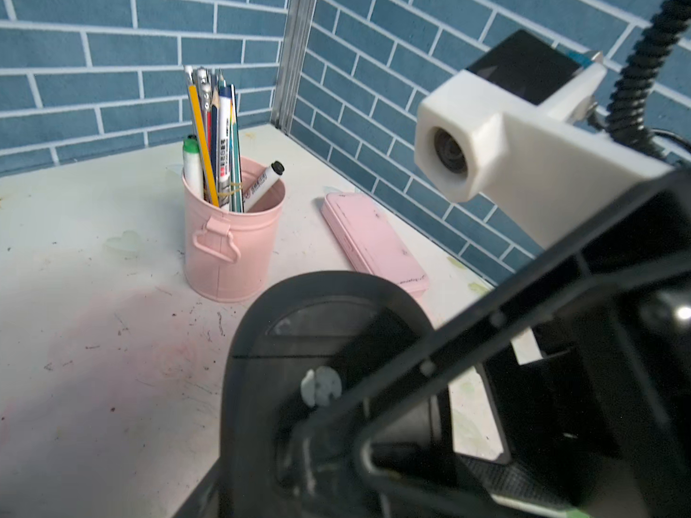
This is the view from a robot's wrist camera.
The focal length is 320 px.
Question: The spot at pixel (61, 380) to the spot at pixel (69, 166), how far? Give it in inches.
Answer: approximately 10.9 inches

Question: Order the spot at pixel (491, 93) and the spot at pixel (61, 380) by distance to the camera: which is closest?
Answer: the spot at pixel (491, 93)

Question: what's the real distance the spot at pixel (484, 160) to the spot at pixel (290, 237)
Give it in inches.
Answer: approximately 14.2 inches

Question: How much farther away does the spot at pixel (185, 24) sit than the spot at pixel (69, 166)? Give it in inches.
Answer: approximately 2.4 inches

Question: Could you estimate how far the spot at pixel (484, 160) is from the camera? Give it in inches.
Answer: approximately 3.9 inches

